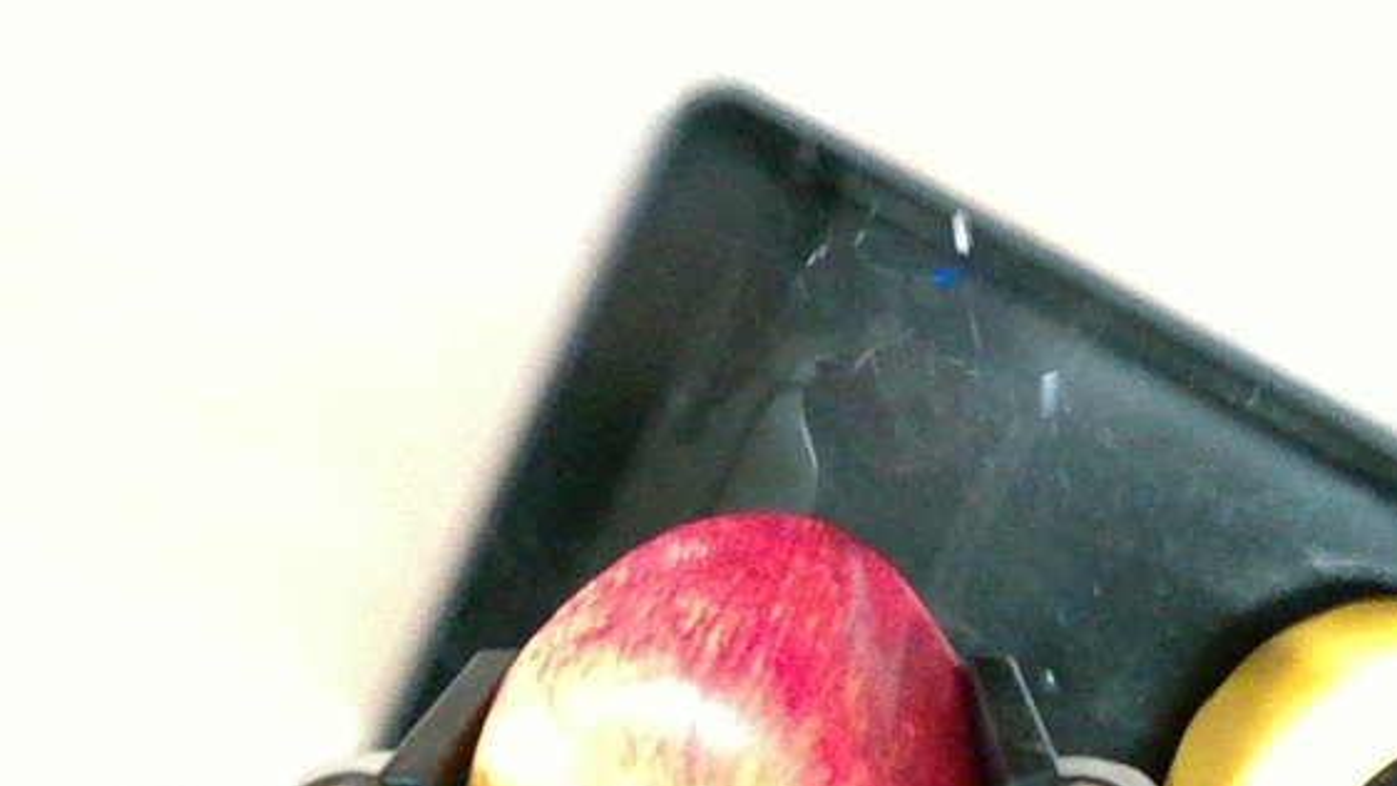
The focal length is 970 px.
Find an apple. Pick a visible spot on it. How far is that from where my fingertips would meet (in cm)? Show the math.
Where the fingertips would meet: at (742, 723), depth ~ 16.4 cm
Apple: at (727, 747), depth ~ 11.1 cm
Ahead = object depth - fingertip depth = 11.1 - 16.4 = -5.3 cm
Right of the fingertips ~ 0.2 cm
Down from the fingertips ~ -1.7 cm
Total distance = sqrt(ahead**2 + right**2 + down**2) = sqrt((-5.3)**2 + 0.2**2 + (-1.7)**2) = 5.6 cm
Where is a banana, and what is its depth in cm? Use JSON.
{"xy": [1355, 685], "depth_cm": 26.5}
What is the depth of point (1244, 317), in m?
0.29
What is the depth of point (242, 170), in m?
0.34
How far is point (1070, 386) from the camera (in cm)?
30.2
